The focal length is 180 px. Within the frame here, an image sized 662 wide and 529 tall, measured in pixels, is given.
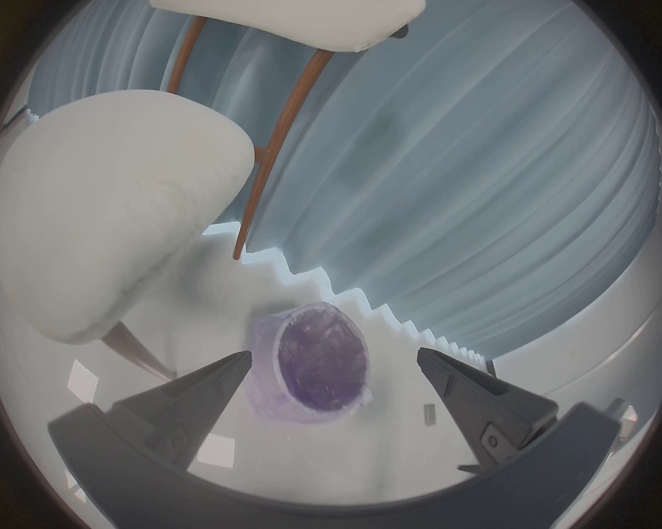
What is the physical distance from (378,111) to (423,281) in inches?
22.57

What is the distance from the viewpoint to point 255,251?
61.5 cm

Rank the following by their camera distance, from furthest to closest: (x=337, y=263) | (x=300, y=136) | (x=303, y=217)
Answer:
(x=337, y=263) → (x=303, y=217) → (x=300, y=136)

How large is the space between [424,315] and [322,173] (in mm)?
811

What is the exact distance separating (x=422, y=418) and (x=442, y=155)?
106.3 centimetres

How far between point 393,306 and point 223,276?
2.444 ft

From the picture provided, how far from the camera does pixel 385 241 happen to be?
551mm

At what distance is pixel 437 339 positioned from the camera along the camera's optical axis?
1.05m

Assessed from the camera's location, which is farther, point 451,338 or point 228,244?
point 451,338

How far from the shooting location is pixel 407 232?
500 mm

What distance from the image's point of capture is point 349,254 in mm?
657

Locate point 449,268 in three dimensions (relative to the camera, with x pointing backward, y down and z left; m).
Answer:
(-0.562, 0.011, -0.419)

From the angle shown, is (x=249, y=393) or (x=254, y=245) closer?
(x=249, y=393)

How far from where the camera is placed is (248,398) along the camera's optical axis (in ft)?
1.24

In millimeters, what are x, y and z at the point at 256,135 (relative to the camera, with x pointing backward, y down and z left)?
(-390, -347, 198)

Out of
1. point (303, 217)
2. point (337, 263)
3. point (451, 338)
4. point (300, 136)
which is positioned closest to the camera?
point (300, 136)

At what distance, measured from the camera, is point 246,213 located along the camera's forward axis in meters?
0.43

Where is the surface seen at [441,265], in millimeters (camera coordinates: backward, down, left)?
(-572, 0, -393)

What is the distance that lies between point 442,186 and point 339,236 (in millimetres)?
351

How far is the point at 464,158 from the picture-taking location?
1.109 feet

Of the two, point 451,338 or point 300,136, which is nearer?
point 300,136

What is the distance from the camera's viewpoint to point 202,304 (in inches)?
17.44

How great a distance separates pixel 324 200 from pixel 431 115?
33.0 centimetres
